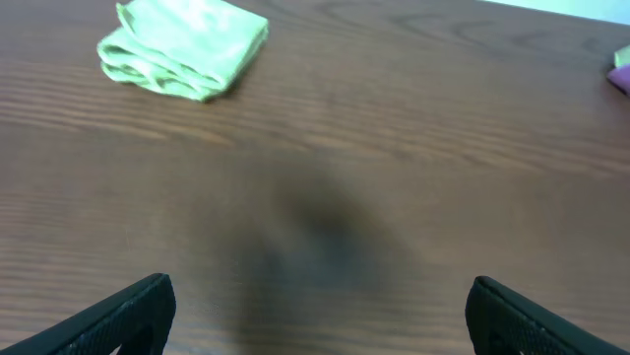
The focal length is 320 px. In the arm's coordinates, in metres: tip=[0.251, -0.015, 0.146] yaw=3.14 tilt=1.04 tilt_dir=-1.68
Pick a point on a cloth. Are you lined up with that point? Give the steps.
Cloth: pixel (184, 43)
Spot straight below the gripper: (277, 344)
Gap right in the image ≈ -0.111 m
Gap up in the image ≈ 0.250 m
Image right, in the arm's axes = (cos(yaw), sin(yaw)) = (cos(3.14), sin(3.14)) = (-1.000, 0.002)
Image up, in the arm's axes = (-sin(yaw), cos(yaw)) = (-0.002, -1.000)
Move = gap right × image right + gap up × image up = -0.111 × (-1.000, 0.002) + 0.250 × (-0.002, -1.000) = (0.111, -0.250) m
Goal = tip + move = (0.251, -0.015) + (0.111, -0.250) = (0.362, -0.265) m
Distance to move = √(0.111² + (-0.250)²) = 0.274 m
Lined up (within 0.02 m)? 0.274 ≥ 0.02, so no
